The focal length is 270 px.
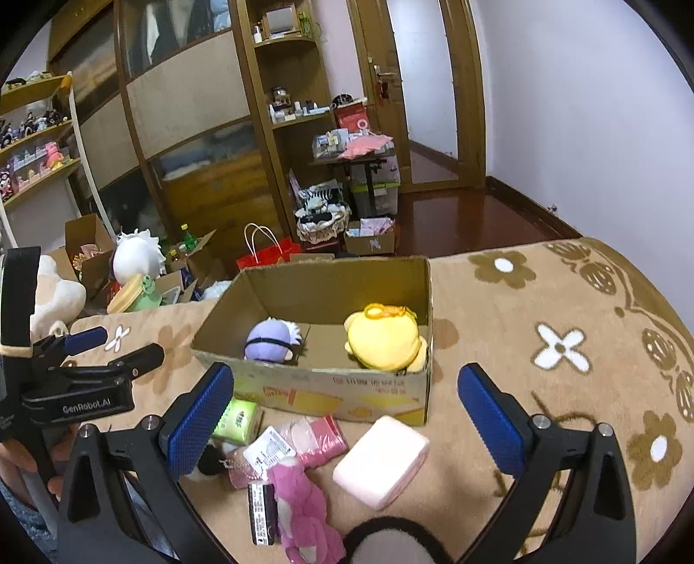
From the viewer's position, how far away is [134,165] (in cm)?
100.2

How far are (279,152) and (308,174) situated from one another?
0.982 feet

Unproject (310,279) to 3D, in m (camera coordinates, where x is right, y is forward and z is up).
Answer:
(-0.044, 0.331, 0.012)

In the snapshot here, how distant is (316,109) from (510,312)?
4.302 ft

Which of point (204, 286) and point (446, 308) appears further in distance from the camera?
point (204, 286)

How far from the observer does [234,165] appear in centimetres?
119.9

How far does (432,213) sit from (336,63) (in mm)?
1206

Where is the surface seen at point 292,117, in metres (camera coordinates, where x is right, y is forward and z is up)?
(-0.242, 1.027, 0.778)

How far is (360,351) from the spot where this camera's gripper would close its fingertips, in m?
0.16

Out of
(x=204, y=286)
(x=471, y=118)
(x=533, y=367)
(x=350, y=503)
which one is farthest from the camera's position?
(x=471, y=118)

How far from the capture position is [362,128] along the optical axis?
56.59 inches

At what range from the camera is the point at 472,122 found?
156.9cm

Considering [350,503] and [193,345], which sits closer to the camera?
[350,503]

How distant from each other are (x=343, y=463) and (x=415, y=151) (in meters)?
2.03

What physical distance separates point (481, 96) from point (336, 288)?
2.07 metres

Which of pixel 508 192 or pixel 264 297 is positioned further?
pixel 508 192

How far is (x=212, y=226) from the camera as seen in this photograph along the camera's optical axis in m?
1.38

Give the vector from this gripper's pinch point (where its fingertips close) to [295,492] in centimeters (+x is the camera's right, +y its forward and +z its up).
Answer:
(-4.1, 3.6, -12.6)

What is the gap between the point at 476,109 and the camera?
4.910 feet

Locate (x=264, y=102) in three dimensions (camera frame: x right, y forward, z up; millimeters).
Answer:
(-364, 943, 827)

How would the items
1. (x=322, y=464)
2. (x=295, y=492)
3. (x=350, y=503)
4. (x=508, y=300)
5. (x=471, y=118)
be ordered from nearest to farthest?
(x=295, y=492), (x=350, y=503), (x=322, y=464), (x=508, y=300), (x=471, y=118)

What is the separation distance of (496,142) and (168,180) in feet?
7.38

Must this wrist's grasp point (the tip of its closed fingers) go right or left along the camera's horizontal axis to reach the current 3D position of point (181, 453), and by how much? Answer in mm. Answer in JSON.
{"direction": "left", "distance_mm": 52}

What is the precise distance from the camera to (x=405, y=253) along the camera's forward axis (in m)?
1.34

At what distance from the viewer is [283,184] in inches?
47.42

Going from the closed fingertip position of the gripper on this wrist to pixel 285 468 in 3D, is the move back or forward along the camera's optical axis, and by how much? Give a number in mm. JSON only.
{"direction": "forward", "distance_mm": 46}

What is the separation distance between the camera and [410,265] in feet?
0.93
